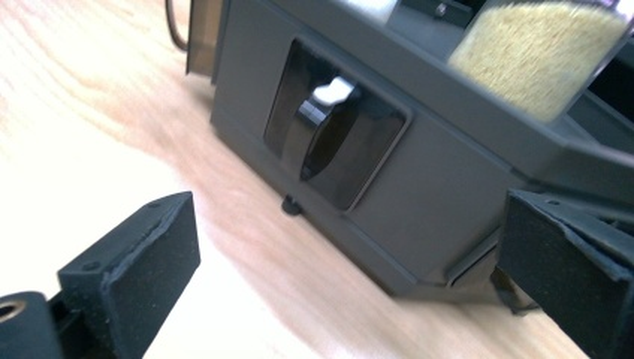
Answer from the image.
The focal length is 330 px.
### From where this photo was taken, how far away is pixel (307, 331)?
17 cm

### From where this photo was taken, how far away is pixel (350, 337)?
17 cm

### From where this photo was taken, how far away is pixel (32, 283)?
14 cm

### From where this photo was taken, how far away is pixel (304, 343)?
16 cm

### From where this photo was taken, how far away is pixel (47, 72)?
24 cm

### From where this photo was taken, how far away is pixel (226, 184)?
22 cm

